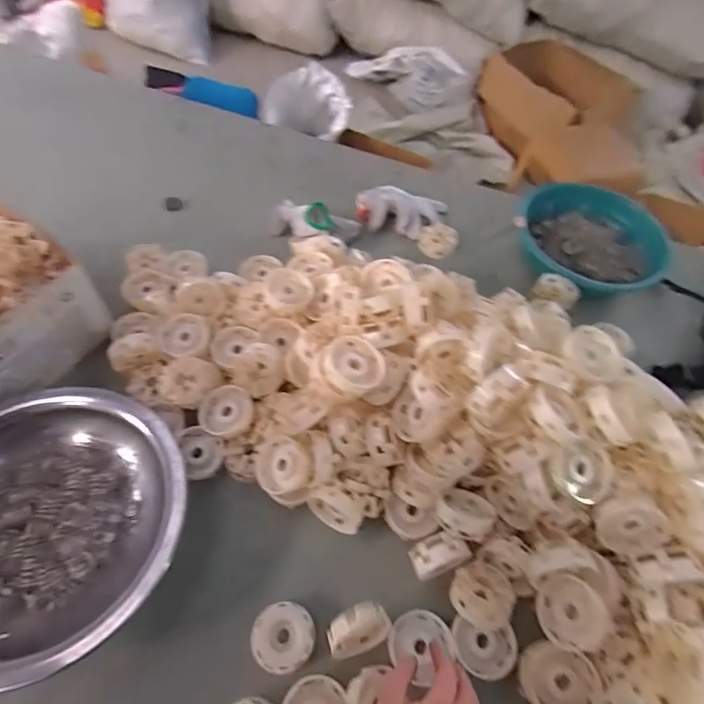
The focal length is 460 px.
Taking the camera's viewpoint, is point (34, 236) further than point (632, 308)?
No

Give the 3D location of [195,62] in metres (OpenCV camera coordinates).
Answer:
(-0.801, -1.485, 2.375)

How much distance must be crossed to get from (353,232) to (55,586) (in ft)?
2.25

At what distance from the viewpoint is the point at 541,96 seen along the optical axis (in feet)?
6.29

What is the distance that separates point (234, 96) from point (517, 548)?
63.85 inches

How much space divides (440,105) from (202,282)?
6.517ft

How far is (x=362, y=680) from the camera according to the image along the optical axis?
471 mm

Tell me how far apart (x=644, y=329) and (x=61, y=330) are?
3.148ft

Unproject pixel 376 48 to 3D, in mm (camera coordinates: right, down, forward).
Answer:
(132, -1633, 2494)

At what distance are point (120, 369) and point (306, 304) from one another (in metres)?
0.27

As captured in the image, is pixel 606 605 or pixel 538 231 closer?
pixel 606 605

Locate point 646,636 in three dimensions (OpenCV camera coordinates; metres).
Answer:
(0.285, 0.275, 0.448)

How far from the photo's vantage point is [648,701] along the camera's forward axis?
0.42 metres

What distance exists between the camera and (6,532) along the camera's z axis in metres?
0.53

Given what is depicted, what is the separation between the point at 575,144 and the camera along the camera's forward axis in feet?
5.73

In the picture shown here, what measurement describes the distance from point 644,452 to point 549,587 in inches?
7.45

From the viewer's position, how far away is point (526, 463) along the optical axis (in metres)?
0.49

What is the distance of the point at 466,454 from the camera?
0.52 metres

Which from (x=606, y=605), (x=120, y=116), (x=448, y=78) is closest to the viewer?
(x=606, y=605)

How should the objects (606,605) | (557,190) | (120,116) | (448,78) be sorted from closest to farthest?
(606,605) → (557,190) → (120,116) → (448,78)

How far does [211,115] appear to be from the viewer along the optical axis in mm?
1045

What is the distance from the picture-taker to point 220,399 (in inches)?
25.01

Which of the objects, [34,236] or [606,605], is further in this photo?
[34,236]
